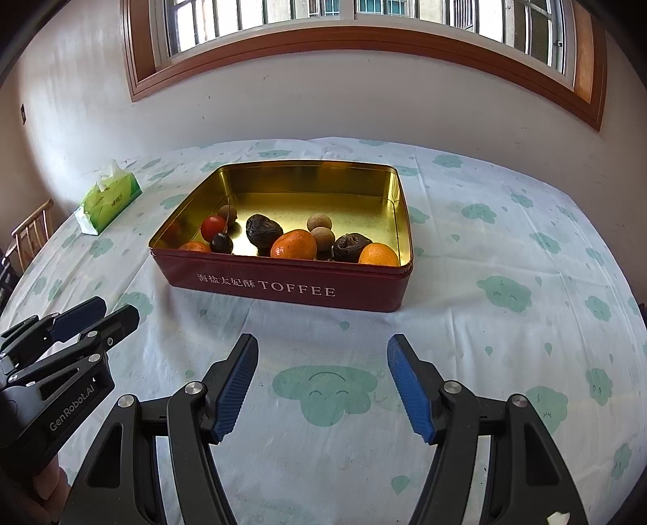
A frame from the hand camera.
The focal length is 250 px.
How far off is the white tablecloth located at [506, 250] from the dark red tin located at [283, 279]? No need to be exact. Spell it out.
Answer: twenty-six centimetres
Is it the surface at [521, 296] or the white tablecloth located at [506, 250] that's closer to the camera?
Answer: the surface at [521, 296]
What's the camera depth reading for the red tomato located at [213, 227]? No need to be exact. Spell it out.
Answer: twenty-five centimetres
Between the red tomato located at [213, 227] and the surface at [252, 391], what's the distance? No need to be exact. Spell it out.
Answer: eighteen centimetres
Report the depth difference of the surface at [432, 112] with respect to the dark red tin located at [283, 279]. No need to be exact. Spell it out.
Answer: twenty-nine centimetres
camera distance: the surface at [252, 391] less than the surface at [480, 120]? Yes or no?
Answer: yes
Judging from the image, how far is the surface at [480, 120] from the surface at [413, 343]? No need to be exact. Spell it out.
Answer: sixty-one centimetres
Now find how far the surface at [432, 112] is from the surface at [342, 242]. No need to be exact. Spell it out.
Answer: fifty-one centimetres
